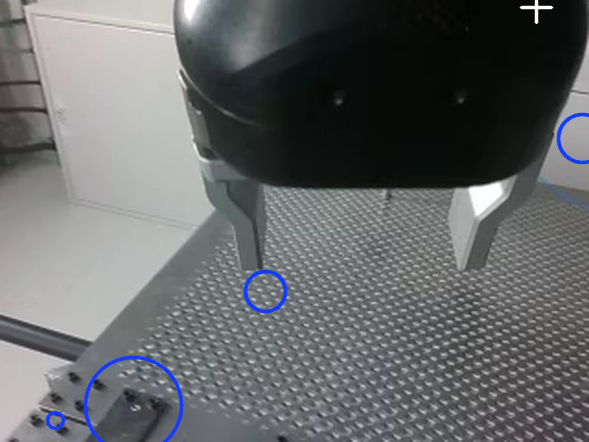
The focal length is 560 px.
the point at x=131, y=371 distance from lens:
634 millimeters
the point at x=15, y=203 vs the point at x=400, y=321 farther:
the point at x=15, y=203
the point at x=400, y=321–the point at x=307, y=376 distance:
150 millimeters
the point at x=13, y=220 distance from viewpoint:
2078 millimeters
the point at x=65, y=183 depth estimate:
2110 millimeters
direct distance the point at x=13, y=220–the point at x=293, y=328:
1720 millimeters
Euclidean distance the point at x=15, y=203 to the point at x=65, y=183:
223 millimeters
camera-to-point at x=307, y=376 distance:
632 millimeters
